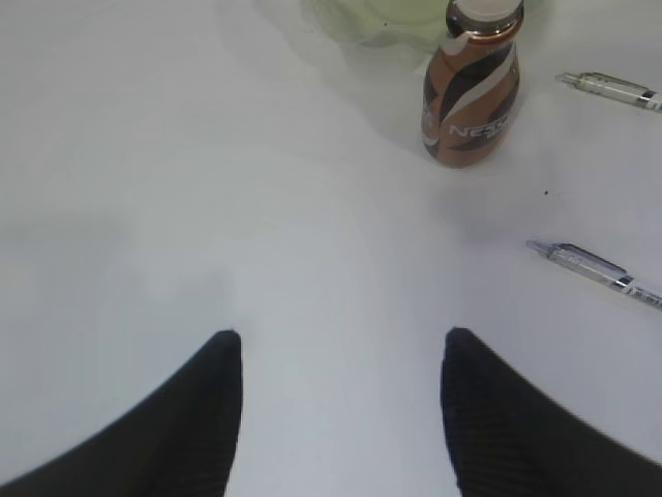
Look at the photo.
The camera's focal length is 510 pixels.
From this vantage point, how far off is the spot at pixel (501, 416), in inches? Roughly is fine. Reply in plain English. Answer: The distance between the lens and the spot at pixel (501, 416) is 3 inches.
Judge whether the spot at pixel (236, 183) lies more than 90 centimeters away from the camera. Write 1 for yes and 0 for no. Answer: 0
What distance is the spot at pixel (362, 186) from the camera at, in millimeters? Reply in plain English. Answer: In this image, the depth of the spot at pixel (362, 186) is roughly 382 millimeters.
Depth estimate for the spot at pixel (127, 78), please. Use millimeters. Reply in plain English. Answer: From where the picture was taken, the spot at pixel (127, 78) is about 440 millimeters away.
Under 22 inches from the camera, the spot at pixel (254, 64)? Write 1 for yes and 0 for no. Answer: 1
